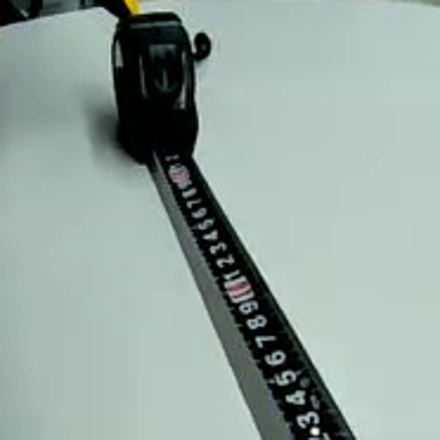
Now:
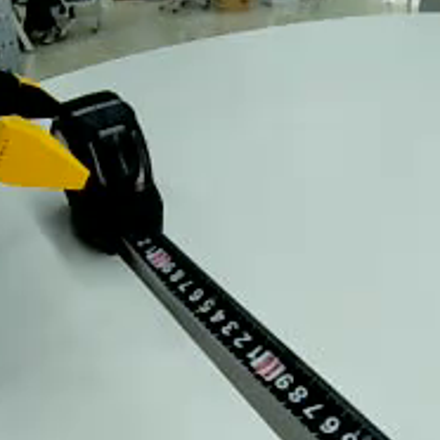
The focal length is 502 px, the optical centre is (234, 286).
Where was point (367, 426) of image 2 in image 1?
[310, 370]
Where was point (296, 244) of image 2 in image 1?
[317, 193]
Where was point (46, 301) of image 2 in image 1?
[68, 188]
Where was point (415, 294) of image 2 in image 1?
[415, 268]
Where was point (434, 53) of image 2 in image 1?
out of view
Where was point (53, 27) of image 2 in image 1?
out of view
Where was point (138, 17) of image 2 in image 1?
out of view
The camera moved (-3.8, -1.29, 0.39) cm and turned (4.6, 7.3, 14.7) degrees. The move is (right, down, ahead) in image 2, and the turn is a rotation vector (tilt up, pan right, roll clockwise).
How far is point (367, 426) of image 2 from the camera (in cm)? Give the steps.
Same point in image 1: (310, 370)
Lens distortion: too large to triangulate
Depth by eye: about 19.0 cm
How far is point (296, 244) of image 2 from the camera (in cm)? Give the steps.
Same point in image 1: (317, 193)
Lens distortion: small
Without the rotation = (317, 193) rotated by (-4.6, -7.3, -14.7) degrees = (232, 225)
Parallax in x = 232 - 296 = -64 px
Pixels from centre = 232 - 234 = -2 px
Depth = (focal length * move right - pixels from centre * move ahead) / parallax = (502 * (-3.8) - (-2) * 0.39) / (-64) = (-1907.6 - (-0.78)) / (-64) = -1906.82 / (-64) = 29.8 cm
